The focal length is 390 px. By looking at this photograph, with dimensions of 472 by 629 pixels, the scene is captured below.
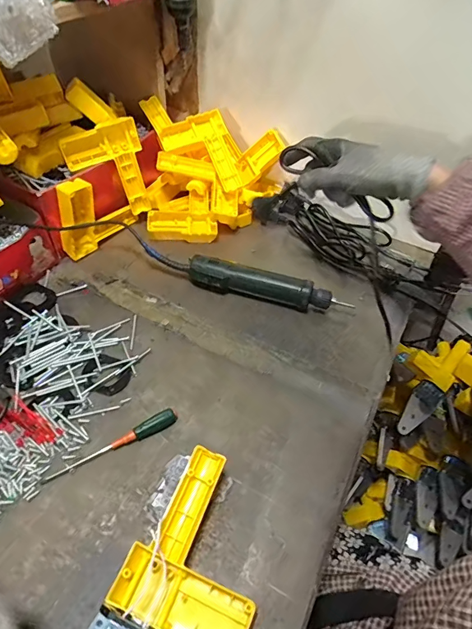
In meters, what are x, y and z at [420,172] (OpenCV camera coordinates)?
(0.186, -0.142, 0.396)

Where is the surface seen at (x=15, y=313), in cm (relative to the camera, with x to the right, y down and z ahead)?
(-29.3, -0.1, 52.3)

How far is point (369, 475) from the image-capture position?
1109mm

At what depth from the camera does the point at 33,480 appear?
1.318 ft

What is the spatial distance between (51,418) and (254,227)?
447mm

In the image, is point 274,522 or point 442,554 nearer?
point 274,522

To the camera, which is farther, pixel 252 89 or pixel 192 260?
pixel 252 89

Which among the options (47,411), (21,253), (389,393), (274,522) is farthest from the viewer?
(389,393)

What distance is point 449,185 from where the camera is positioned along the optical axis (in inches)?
15.36

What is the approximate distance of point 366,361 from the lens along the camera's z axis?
0.54 meters

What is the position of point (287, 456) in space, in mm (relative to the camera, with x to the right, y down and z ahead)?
(57, 157, 436)

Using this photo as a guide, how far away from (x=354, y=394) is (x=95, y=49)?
0.69m

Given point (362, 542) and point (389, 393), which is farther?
point (389, 393)

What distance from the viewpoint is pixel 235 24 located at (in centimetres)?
60.3

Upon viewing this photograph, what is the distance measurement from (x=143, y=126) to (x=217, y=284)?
35.8 centimetres

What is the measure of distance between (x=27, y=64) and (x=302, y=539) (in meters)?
0.89

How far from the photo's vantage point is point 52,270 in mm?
598

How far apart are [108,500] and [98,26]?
0.69 m

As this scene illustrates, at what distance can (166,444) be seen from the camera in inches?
17.27

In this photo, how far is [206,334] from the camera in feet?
1.78

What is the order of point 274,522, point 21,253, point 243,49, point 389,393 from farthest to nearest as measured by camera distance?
point 389,393, point 243,49, point 21,253, point 274,522

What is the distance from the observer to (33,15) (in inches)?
16.70

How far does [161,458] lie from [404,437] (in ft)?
2.32
